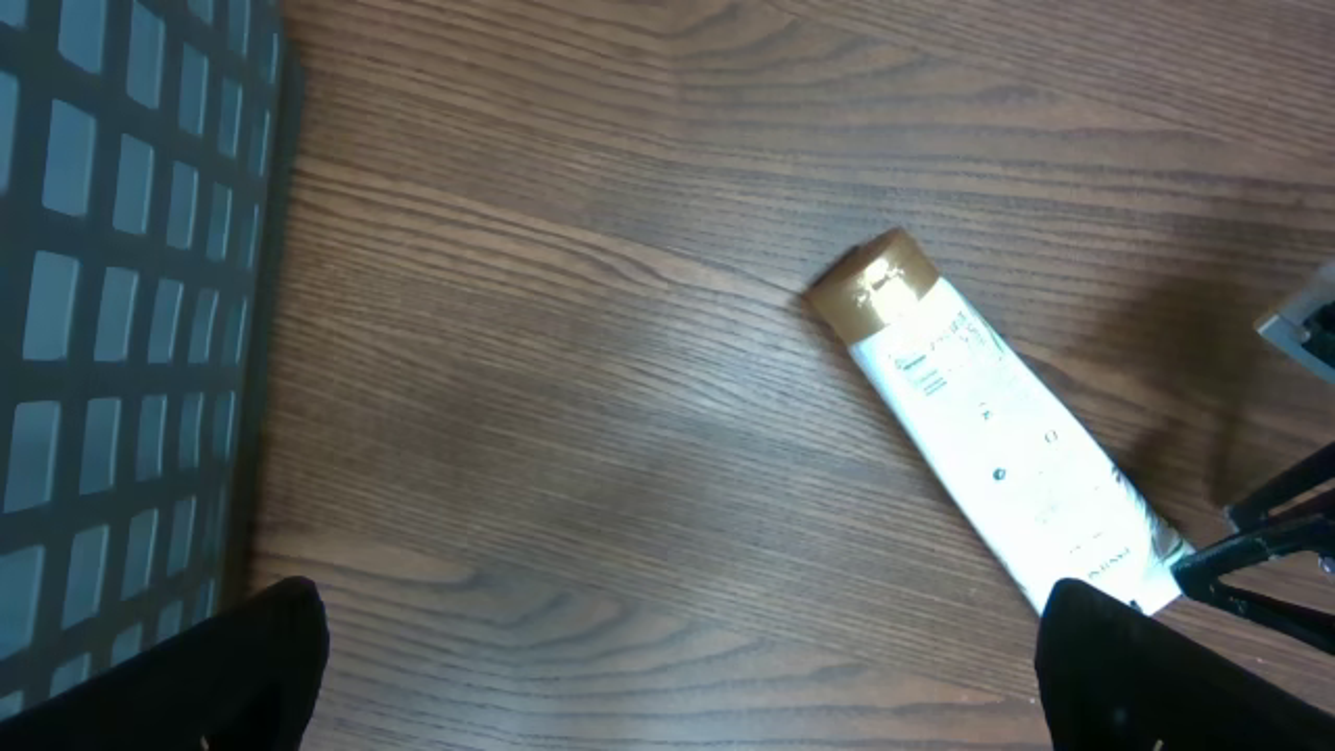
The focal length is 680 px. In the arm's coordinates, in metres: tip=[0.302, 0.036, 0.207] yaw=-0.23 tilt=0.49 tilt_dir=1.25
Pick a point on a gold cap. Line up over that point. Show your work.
Gold cap: at (868, 291)
Going straight down, the gripper lands at: (644, 465)
Gap right in the picture ≈ 0.096 m
Gap up in the picture ≈ 0.078 m
Picture right, in the arm's axes = (cos(yaw), sin(yaw)) = (cos(-0.23), sin(-0.23)) = (0.974, -0.228)
Picture up, in the arm's axes = (-sin(yaw), cos(yaw)) = (0.228, 0.974)
Move = gap right × picture right + gap up × picture up = 0.096 × (0.974, -0.228) + 0.078 × (0.228, 0.974) = (0.111, 0.054) m
New position = tip + move = (0.302, 0.036) + (0.111, 0.054) = (0.413, 0.090) m
Distance to move = √(0.111² + 0.054²) = 0.123 m
Lined up before the move (within 0.02 m)? 0.123 ≥ 0.02, so no
